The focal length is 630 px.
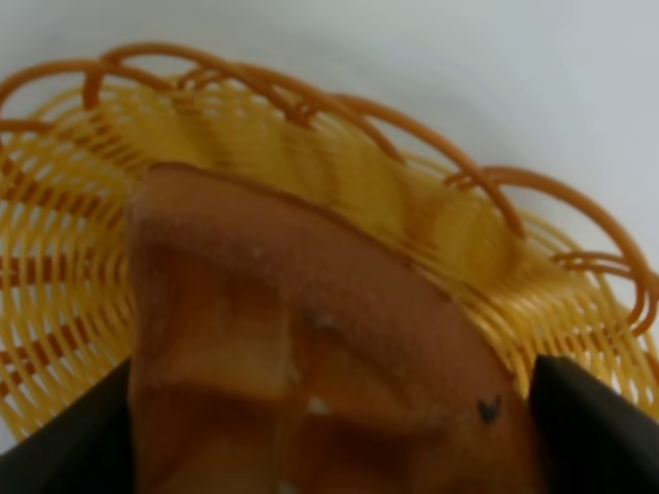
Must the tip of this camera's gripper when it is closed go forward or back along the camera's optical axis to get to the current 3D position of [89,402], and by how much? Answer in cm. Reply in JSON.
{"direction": "back", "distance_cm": 2.1}

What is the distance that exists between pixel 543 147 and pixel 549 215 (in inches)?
0.69

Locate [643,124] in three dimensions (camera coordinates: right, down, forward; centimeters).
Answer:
(7.8, -3.1, 16.0)

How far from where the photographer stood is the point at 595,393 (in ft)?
0.34

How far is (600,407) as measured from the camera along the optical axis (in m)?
0.10

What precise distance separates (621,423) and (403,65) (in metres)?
0.10

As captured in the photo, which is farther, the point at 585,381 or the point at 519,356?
the point at 519,356

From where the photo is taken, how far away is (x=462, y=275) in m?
0.15

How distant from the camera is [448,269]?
155mm

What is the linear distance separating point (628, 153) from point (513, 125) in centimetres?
3.0

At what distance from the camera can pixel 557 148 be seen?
0.16m

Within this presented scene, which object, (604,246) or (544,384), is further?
(604,246)

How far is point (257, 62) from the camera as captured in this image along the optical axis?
0.545 feet

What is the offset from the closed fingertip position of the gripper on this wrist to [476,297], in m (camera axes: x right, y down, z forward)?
(0.034, -0.017, 0.037)

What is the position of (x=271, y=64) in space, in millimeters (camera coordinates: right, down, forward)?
(-16, -48, 166)

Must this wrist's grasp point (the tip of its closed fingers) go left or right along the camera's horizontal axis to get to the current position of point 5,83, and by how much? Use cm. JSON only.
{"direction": "left", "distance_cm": 9.0}

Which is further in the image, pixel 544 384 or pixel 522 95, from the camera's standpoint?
pixel 522 95

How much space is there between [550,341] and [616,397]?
5.3cm

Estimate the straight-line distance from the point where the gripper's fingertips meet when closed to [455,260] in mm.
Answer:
51

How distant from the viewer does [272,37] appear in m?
0.17

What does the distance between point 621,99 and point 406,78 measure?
54 mm

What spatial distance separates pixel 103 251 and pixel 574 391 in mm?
123

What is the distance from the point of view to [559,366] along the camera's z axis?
0.11m

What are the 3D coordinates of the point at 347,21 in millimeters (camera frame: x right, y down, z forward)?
(4, -59, 164)

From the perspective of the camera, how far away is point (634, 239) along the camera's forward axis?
0.16 meters
